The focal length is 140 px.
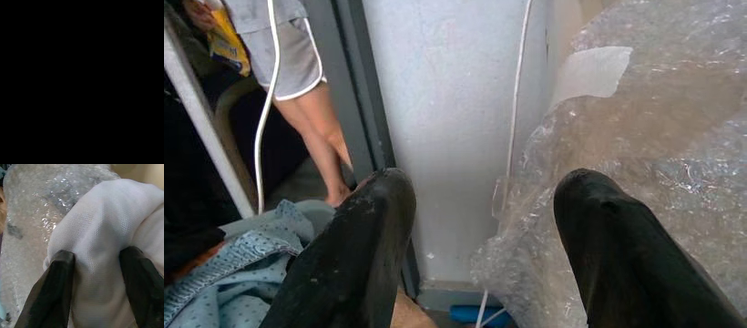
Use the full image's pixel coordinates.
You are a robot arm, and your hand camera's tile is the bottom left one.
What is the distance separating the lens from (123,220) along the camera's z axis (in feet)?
0.28

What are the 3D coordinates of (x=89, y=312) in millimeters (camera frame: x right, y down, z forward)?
(5, 40, 83)

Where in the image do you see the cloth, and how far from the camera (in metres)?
(115, 215), 0.087 metres

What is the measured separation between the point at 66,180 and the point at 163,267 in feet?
0.43

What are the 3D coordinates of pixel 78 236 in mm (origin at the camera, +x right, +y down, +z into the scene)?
(-2, -6, 88)

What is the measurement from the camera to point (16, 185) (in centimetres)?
18.4

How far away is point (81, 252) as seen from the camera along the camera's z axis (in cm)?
8.6

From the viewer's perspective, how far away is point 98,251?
3.31 inches

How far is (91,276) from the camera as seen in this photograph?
0.08m

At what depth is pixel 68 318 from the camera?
74mm

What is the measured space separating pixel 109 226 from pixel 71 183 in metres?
0.09

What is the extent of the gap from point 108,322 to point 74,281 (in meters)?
0.03

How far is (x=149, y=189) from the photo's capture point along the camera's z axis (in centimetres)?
10.1

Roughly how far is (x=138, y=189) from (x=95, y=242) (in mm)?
55

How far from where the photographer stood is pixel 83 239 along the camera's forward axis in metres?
0.09
